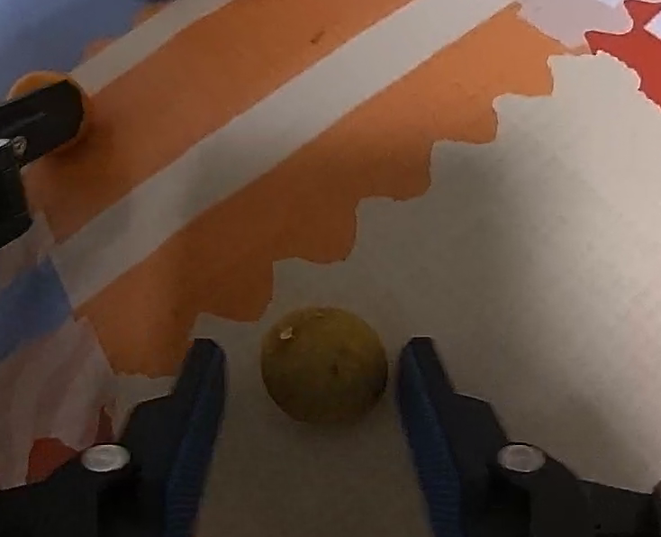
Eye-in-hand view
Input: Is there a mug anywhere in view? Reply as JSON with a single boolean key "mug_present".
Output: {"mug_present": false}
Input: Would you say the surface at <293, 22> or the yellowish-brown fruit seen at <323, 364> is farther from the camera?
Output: surface at <293, 22>
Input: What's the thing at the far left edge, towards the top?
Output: It's a black mechanical-looking part with a rounded orange piece behind its tip.
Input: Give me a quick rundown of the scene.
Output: A wrist or gripper camera looks down at a round yellowish-brown object, probably a fruit, sitting between two dark gripper fingers. The surface under it is pale, with a scalloped orange area crossed by light stripes, plus bits of blue and red near the edges. Another black mechanical part pokes in from the left.
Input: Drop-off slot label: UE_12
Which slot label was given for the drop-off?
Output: UE_12
